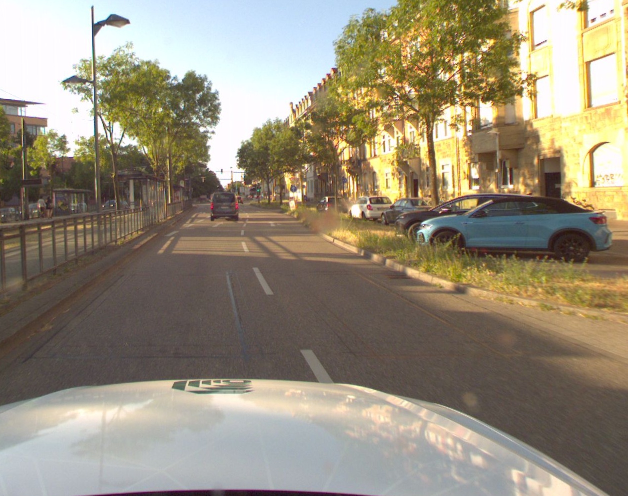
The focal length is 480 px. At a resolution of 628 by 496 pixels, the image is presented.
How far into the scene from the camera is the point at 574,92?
2516cm

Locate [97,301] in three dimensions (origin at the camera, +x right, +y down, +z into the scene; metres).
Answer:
(-3.15, 0.80, 6.64)

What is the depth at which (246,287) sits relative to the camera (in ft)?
26.9

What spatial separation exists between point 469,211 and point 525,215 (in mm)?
1220

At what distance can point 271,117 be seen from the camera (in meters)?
57.1

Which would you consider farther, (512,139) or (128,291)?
(512,139)

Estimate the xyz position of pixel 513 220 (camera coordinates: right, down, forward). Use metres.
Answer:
(4.66, -0.73, 13.27)

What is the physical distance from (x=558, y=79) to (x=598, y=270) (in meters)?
18.0

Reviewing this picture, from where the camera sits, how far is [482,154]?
31.6 m

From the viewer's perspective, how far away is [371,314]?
21.9 feet

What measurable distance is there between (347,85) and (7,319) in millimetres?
15649

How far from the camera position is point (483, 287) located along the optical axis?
8.22m

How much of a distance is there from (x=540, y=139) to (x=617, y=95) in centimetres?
470

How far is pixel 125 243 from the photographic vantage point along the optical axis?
13629 mm

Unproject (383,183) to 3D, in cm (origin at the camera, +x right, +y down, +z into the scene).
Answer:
(633, -632, 4998)

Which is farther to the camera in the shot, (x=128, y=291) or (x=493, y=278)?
(x=493, y=278)

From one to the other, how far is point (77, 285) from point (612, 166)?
23.7m

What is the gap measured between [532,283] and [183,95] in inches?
1012

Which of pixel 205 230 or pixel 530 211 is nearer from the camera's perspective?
pixel 530 211

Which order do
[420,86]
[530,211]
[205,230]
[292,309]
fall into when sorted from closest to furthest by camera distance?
[292,309] < [530,211] < [420,86] < [205,230]

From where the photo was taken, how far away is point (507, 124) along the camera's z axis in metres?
29.0

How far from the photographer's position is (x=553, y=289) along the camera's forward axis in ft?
25.0

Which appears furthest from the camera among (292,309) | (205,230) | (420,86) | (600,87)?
(600,87)
